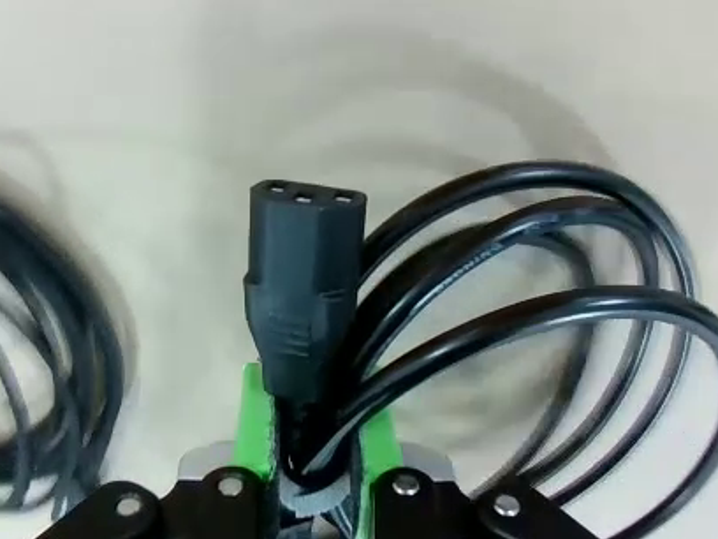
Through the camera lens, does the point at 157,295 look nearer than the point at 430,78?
No

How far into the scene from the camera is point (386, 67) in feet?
0.518

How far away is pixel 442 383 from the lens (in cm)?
21.1

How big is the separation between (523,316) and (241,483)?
6.5cm

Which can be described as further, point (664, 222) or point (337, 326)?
point (664, 222)

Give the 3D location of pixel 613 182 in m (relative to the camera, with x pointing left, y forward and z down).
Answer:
(-0.067, 0.157, -0.022)

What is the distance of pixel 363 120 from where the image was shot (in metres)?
0.165

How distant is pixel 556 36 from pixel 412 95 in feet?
0.140

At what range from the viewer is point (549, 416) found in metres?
0.220

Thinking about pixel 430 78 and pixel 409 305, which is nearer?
pixel 409 305

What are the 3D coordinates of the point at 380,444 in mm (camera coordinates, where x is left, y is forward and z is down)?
(-5, 122, 34)

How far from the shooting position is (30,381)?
0.646 feet

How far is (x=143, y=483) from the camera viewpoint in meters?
0.225

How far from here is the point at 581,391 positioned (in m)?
0.219

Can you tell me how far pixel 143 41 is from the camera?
0.485ft

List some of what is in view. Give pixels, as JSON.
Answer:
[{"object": "cable", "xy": [294, 275]}]

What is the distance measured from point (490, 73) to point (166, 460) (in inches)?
6.71

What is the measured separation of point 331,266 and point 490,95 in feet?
0.247
